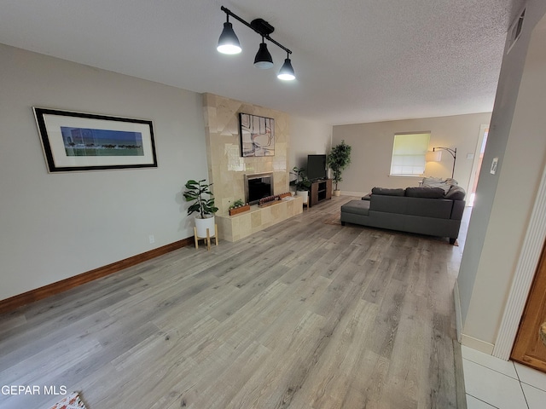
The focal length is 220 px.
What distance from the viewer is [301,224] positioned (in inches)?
181

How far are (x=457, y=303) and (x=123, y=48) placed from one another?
152 inches

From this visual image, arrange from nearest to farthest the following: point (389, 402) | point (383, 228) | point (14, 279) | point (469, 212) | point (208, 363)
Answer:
point (389, 402) < point (208, 363) < point (14, 279) < point (383, 228) < point (469, 212)

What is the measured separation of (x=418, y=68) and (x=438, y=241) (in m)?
2.72

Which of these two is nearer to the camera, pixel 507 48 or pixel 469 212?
pixel 507 48

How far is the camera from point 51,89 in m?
2.15

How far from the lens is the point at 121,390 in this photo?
1.38m

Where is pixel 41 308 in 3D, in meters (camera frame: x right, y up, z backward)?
(-2.28, -1.03, -2.15)

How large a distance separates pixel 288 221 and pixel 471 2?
395cm

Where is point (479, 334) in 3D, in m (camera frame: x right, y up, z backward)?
(1.51, -0.95, -1.60)

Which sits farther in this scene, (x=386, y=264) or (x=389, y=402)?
(x=386, y=264)

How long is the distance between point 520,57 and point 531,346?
1.86 meters

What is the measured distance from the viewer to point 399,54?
2113 mm

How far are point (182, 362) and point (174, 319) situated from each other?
0.50 metres

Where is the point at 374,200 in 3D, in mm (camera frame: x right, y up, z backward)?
(1868, 71, -4027)

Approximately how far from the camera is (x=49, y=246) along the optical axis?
2281 mm

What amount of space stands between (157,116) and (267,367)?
3.16m

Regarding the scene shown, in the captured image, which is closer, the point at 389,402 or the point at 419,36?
the point at 389,402

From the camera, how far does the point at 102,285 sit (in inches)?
98.9

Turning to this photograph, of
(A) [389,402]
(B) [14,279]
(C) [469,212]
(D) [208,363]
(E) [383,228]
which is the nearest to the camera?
(A) [389,402]

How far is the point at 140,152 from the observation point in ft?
9.39

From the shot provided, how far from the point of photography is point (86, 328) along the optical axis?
1.90 metres

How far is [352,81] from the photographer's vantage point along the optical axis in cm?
286
